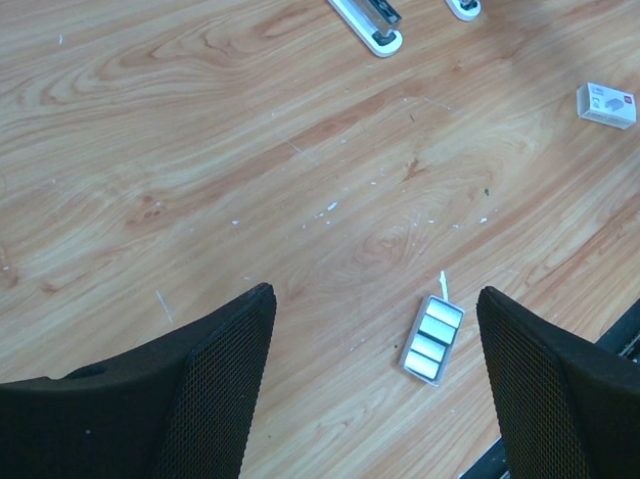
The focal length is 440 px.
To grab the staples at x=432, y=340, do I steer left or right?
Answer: right
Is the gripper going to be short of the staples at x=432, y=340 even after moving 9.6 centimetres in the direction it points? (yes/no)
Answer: no
